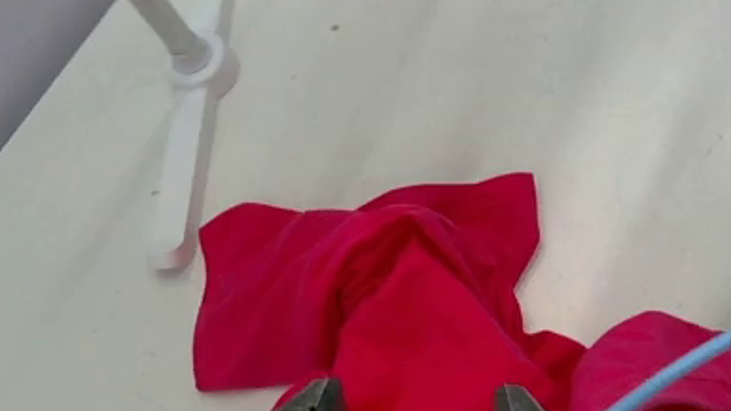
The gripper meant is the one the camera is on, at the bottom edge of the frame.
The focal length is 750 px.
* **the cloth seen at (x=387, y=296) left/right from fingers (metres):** left 0.03
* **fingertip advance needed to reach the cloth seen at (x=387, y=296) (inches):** 8
